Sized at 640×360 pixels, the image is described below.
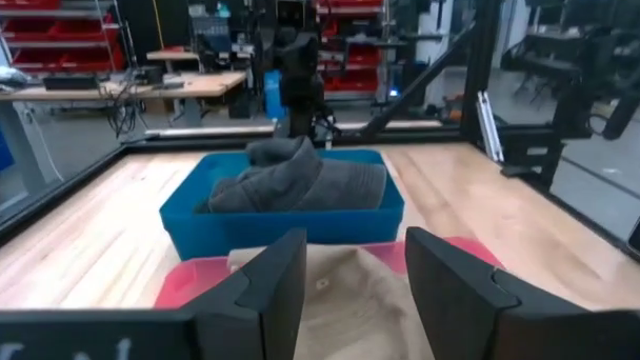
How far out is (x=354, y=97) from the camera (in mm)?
3849

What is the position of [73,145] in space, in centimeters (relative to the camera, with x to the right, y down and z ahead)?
(-216.5, -30.0, 301.2)

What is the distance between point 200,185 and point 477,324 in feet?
1.449

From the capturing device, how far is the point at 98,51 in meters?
3.640

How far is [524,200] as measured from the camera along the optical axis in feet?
1.693

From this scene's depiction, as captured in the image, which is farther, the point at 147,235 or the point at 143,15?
the point at 143,15

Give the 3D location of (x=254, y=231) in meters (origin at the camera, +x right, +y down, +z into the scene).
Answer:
(-0.068, 0.053, 0.353)

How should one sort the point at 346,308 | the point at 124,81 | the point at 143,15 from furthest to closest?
the point at 143,15, the point at 124,81, the point at 346,308

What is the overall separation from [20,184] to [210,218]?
3.039 m

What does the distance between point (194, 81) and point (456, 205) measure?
6.977 ft

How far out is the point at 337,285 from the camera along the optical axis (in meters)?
0.236

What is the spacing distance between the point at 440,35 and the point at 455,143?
3.307 metres

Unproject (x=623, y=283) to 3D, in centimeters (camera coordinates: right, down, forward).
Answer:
(31.9, 10.9, 34.6)

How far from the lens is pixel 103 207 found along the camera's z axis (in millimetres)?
512

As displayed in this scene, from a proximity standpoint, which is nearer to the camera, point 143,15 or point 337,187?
point 337,187

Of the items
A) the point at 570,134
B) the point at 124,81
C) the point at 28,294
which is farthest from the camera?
the point at 124,81

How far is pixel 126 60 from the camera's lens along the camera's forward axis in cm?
377.8

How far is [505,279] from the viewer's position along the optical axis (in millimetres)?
68

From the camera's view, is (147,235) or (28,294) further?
(147,235)

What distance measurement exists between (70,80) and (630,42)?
236.3 centimetres

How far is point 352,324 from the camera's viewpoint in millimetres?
225

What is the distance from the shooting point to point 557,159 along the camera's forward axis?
78.2 cm

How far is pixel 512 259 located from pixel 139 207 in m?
0.510
